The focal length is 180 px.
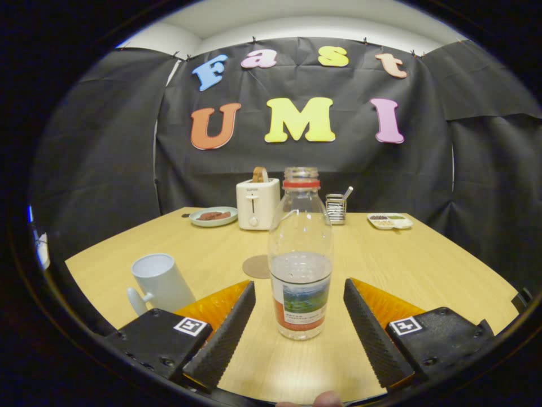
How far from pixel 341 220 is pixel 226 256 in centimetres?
40.8

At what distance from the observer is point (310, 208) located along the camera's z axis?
157 millimetres

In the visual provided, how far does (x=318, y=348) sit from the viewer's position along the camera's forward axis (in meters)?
0.157

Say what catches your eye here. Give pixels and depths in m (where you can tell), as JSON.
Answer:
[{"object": "wooden table", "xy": [429, 271], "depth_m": 0.260}, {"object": "metal holder", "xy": [336, 208], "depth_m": 0.622}, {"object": "pale mug", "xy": [161, 281], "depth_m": 0.193}, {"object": "round brown coaster", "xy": [257, 265], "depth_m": 0.377}, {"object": "small divided dish", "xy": [390, 221], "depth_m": 0.561}, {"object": "clear plastic bottle", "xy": [300, 254]}]

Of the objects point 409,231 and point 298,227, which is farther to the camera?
point 409,231

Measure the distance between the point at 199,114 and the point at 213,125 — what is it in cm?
17.2

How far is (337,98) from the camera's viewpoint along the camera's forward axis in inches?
29.80

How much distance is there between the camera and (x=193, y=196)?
1015mm

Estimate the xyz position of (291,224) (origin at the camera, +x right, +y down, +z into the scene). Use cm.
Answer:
(1.7, 2.1, 15.7)

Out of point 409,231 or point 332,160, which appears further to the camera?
point 332,160

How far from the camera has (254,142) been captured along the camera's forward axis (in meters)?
0.873

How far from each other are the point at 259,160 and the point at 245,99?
43.6cm

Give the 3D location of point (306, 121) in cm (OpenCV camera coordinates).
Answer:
(15.9, -45.9, 80.5)

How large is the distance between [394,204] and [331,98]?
700 mm

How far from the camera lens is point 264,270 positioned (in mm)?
358

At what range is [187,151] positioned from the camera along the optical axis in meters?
0.981

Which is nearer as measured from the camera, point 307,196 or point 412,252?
point 307,196

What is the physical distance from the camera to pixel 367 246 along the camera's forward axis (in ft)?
1.377
